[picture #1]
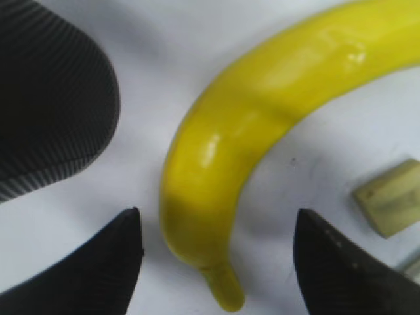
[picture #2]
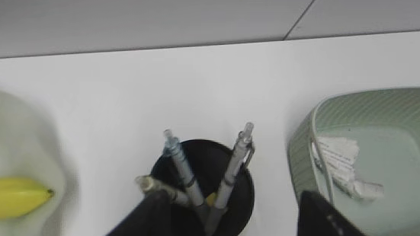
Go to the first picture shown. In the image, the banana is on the right.
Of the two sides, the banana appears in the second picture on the left.
